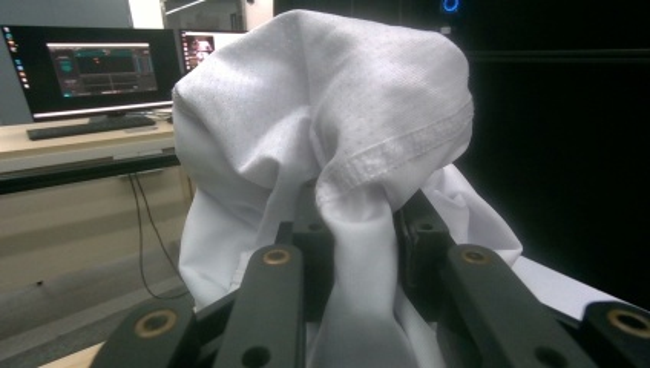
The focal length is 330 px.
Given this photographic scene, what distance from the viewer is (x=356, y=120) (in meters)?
0.083

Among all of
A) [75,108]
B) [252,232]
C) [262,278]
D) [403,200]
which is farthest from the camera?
[75,108]

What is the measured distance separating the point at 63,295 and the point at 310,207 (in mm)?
1771

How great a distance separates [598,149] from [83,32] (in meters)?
1.838

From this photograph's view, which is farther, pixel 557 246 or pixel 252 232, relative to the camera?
pixel 557 246

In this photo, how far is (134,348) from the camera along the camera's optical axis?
0.052 metres

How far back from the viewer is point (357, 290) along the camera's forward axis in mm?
81

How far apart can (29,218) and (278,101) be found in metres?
1.424

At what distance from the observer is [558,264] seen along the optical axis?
1.077 metres

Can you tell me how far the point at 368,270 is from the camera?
3.21 inches

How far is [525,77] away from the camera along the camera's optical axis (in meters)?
1.097

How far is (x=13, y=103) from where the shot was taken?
10.163 ft

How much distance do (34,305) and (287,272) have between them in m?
1.782

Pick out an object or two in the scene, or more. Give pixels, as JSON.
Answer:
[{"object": "white cloth", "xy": [330, 154]}]

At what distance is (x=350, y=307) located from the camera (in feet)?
0.266

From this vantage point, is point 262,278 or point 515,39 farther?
point 515,39

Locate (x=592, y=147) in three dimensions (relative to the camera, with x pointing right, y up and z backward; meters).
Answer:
(0.766, 0.104, -0.946)

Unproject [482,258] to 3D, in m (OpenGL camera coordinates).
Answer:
(0.034, -0.016, -0.072)
